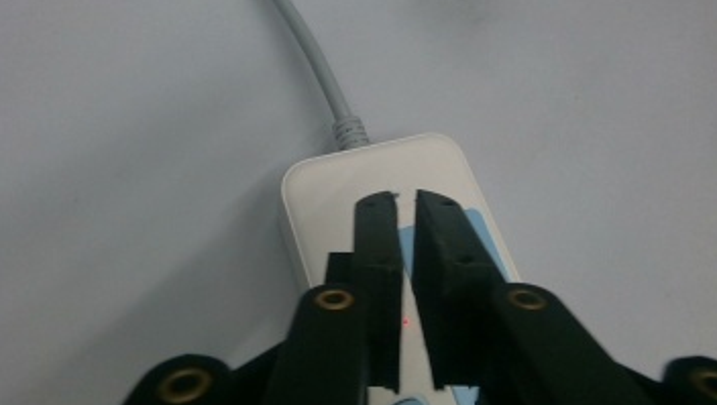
**Range to the power strip located at (x=379, y=174)?
(1) 287 mm
(2) 986 mm
(3) 532 mm
(4) 154 mm**
(4)

**Range to the surface at (x=223, y=230)?
(1) 85 mm
(2) 165 mm
(3) 44 mm
(4) 23 mm**
(2)

**Range to the surface at (x=235, y=58)?
(1) 101 mm
(2) 192 mm**
(2)

